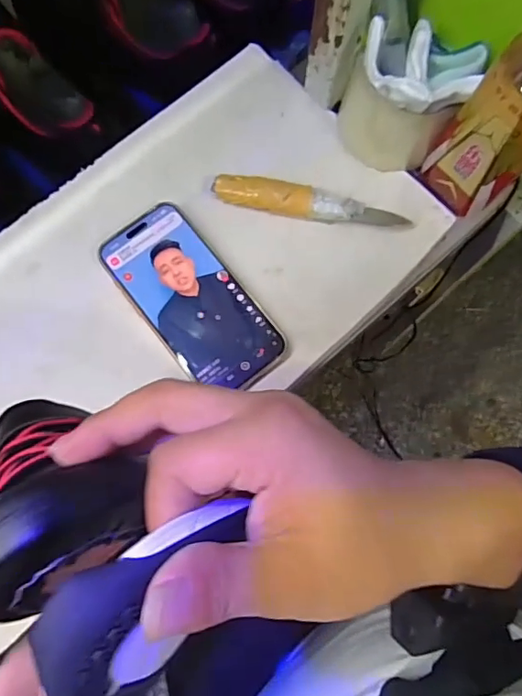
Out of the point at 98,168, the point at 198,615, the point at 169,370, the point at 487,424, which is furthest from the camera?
the point at 487,424

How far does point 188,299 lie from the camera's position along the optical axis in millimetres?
420

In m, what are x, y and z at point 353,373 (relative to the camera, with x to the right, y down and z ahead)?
(0.218, 0.060, 1.229)

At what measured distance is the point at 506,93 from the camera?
34.0 cm

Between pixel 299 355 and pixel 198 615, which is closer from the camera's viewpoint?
pixel 198 615

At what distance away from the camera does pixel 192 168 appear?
456mm

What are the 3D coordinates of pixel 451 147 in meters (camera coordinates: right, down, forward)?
(0.151, -0.159, 0.412)

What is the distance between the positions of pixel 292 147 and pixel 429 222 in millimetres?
138

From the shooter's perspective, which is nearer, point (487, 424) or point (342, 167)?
point (342, 167)

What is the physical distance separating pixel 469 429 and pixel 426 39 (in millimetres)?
1003

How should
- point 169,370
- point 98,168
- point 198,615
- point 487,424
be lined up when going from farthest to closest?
point 487,424 → point 98,168 → point 169,370 → point 198,615

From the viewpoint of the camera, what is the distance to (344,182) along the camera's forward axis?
0.455m

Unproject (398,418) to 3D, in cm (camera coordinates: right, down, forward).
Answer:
(32.7, 16.6, 123.0)

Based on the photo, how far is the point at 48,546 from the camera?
0.177 meters

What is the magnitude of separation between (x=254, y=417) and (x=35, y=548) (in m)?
0.086

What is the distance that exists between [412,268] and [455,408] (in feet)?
2.888

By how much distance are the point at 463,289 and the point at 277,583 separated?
1.266 metres

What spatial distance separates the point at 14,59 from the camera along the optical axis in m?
0.458

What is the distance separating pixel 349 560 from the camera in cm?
17.5

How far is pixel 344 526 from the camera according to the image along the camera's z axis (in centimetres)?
17.5

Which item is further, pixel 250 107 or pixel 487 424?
pixel 487 424

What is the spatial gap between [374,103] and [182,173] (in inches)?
6.78

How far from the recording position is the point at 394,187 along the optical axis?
460mm
